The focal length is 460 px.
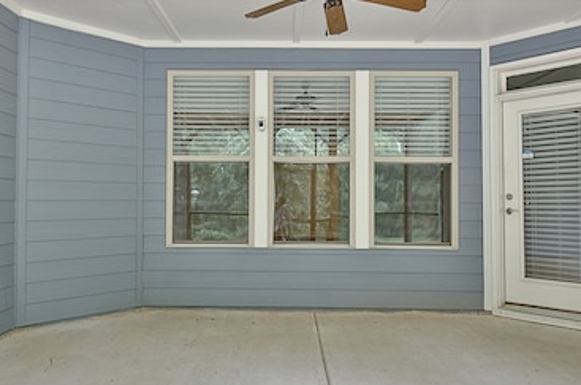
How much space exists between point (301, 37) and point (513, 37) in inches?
73.5

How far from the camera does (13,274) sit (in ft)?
11.6

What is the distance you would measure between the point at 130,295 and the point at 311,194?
1888mm

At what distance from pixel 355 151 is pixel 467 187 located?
3.53ft

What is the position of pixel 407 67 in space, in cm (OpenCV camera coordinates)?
(109, -117, 434)

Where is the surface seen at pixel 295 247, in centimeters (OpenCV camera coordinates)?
(4, 51, 432)

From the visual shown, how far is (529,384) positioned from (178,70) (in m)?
3.66

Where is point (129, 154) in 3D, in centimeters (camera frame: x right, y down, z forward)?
(-147, -35, 416)

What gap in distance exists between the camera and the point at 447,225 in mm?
4330

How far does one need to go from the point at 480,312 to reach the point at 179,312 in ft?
8.86

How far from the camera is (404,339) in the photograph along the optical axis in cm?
345

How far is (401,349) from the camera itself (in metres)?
3.24

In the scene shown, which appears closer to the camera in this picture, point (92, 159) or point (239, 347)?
point (239, 347)

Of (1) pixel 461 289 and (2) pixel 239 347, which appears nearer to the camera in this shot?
(2) pixel 239 347

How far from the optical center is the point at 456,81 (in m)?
4.32

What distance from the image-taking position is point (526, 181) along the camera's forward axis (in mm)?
4127

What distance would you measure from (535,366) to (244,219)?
2.56m

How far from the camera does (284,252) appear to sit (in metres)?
4.31

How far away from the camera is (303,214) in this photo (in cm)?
438

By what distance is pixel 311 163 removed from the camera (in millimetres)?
4353
